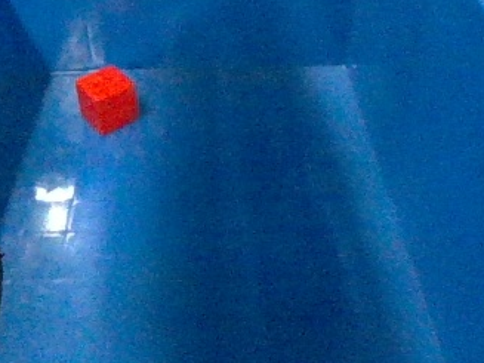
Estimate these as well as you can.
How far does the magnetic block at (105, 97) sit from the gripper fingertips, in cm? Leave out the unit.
36.3
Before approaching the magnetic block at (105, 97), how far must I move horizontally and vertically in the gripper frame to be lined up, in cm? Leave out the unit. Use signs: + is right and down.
[-8.2, 13.6]
